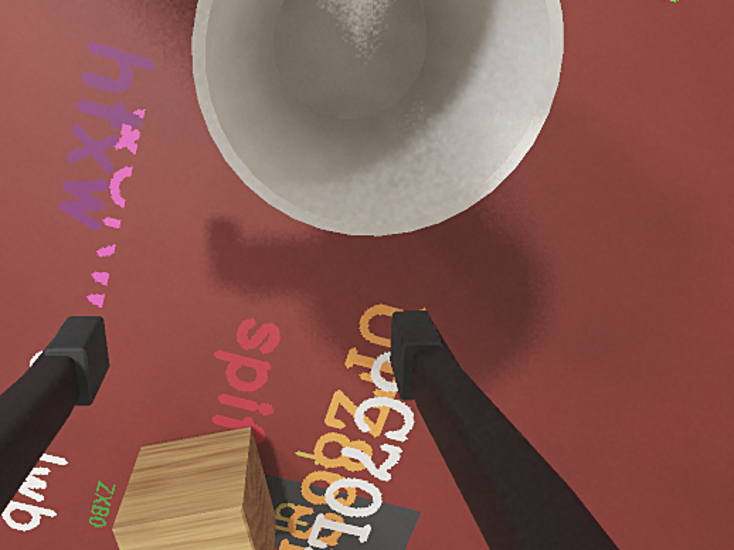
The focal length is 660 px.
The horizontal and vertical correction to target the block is 25 mm left and 103 mm down.
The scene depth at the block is 243 mm.
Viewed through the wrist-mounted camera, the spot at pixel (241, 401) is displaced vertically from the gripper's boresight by 89 mm down.
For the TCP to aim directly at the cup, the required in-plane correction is 41 mm right and 55 mm up.
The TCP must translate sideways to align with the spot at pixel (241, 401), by 11 mm left.
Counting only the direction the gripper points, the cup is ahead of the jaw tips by 102 mm.
